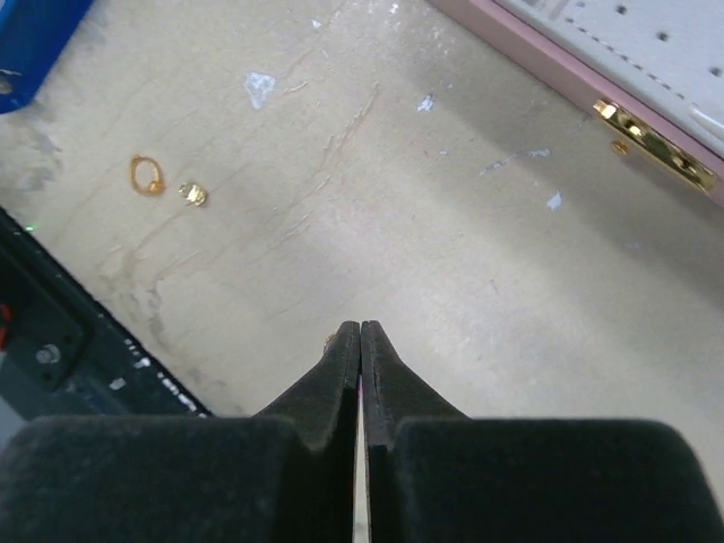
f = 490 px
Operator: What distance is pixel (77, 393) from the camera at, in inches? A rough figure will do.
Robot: 13
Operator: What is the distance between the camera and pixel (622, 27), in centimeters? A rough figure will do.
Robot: 13
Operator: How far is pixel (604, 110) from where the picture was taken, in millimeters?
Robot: 135
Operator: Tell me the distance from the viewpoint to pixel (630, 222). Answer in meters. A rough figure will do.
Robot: 0.21
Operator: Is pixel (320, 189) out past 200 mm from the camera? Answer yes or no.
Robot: Yes
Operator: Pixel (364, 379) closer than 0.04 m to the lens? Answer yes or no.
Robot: No
